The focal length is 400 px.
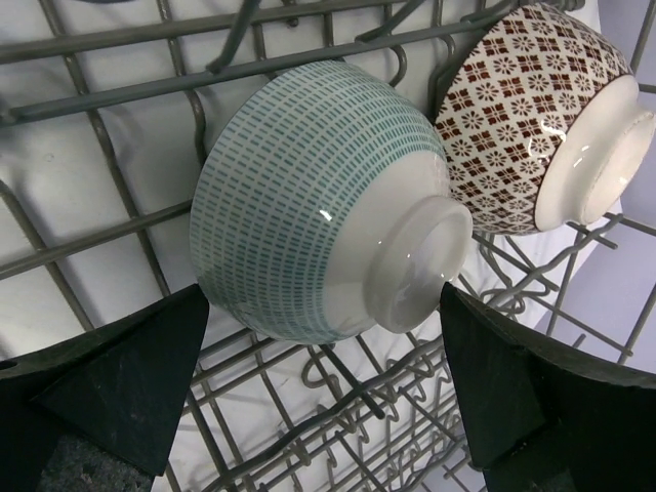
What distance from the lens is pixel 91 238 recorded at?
135mm

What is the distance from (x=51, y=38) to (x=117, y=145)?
32 mm

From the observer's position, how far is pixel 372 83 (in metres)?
0.132

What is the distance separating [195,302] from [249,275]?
0.031m

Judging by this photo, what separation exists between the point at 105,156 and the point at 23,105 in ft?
0.079

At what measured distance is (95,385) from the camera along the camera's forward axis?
82 millimetres

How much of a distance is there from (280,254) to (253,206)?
1.6 centimetres

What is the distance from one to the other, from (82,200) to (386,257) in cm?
10.0

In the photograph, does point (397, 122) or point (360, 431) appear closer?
point (397, 122)

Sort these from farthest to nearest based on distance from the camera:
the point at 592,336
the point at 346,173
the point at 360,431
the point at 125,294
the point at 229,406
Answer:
1. the point at 592,336
2. the point at 360,431
3. the point at 229,406
4. the point at 125,294
5. the point at 346,173

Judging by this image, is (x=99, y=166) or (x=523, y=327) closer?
(x=523, y=327)

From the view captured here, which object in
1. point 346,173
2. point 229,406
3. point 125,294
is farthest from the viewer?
point 229,406

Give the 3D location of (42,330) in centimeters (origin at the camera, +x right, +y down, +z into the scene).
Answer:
(-10.4, 3.1, 14.1)

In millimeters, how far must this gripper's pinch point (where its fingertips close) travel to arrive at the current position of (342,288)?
32

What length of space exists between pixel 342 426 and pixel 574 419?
24.3 cm

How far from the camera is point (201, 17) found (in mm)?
125

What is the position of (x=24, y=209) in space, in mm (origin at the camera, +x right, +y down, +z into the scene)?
(-95, -10, 122)

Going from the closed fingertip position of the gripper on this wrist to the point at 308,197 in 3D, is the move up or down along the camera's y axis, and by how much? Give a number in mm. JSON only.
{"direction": "up", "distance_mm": 31}

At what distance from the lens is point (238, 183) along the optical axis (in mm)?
115

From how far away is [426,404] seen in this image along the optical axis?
354 mm

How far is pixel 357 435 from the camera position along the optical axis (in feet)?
1.003

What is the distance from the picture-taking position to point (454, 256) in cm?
13.8

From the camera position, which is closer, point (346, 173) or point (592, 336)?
point (346, 173)

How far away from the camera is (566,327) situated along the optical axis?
442mm

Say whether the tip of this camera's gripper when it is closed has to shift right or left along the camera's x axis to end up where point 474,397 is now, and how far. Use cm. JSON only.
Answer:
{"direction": "right", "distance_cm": 4.4}

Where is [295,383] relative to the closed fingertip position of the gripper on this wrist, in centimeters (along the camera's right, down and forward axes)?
(-1.8, 6.4, 8.8)

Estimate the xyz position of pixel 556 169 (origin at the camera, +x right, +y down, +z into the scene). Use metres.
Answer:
(0.094, -0.031, 0.170)
